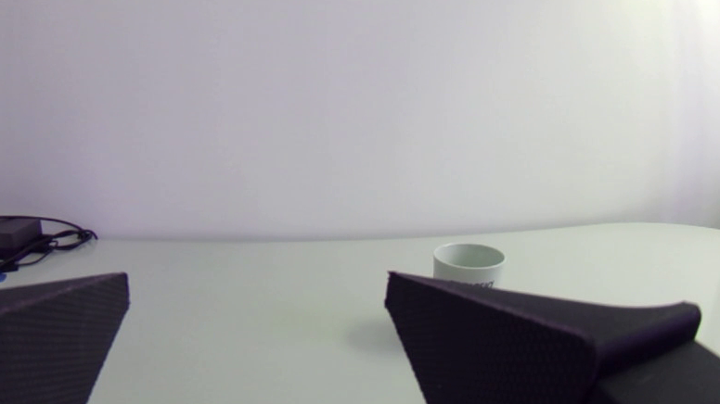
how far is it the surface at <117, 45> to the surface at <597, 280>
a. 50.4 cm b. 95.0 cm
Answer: b
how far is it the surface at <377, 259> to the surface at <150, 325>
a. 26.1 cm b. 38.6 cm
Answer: b
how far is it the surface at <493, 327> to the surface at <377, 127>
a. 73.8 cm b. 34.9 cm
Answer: a
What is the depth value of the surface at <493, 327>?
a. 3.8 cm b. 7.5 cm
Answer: b
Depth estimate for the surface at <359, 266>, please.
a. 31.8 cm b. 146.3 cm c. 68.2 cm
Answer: c
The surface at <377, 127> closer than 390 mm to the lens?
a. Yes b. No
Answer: b
